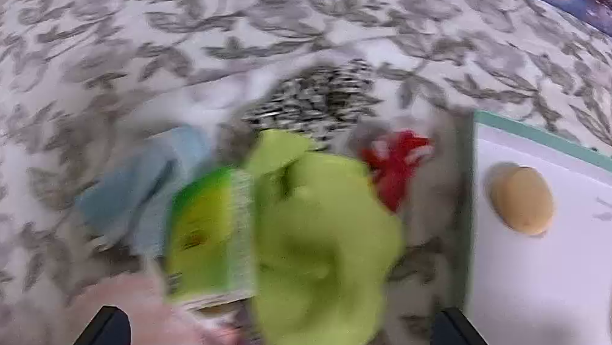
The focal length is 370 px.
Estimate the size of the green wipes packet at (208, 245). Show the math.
Real size ≈ 6.7 cm
Opposite edges: (206, 175), (211, 306)
Size in the image = √((211 - 206)² + (306 - 175)²) = 131 px
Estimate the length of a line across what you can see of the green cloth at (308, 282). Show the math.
Real size ≈ 6.4 cm
Opposite edges: (257, 285), (384, 279)
Size in the image = √((384 - 257)² + (285 - 279)²) = 127 px
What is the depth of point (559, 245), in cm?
21.8
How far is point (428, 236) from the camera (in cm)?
22.8
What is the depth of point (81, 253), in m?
0.228
